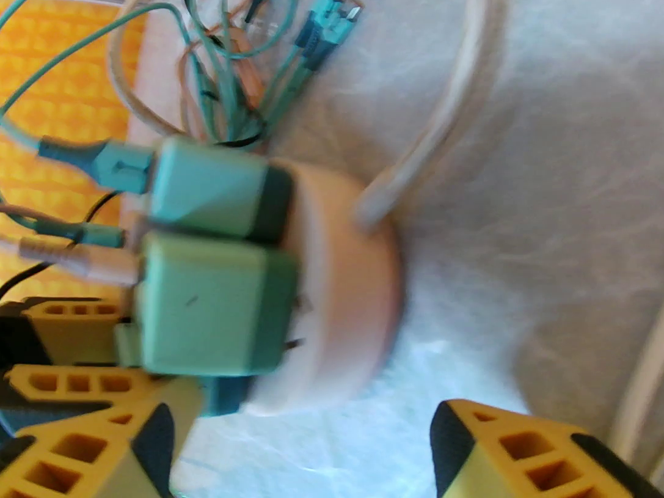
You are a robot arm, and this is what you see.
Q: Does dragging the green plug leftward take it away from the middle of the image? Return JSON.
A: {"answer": "yes"}
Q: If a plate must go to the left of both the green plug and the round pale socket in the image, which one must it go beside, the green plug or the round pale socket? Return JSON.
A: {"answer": "the green plug"}
